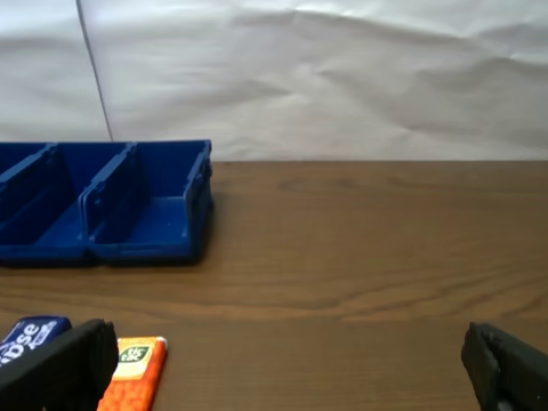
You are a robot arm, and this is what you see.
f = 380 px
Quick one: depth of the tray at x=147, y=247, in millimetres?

369 millimetres

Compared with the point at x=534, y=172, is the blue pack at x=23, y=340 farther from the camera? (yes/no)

no

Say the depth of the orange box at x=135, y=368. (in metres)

0.266 metres

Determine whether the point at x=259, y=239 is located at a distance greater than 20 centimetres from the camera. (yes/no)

yes

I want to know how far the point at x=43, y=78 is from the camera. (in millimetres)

559 millimetres

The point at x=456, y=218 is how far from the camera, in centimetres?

45.9 centimetres

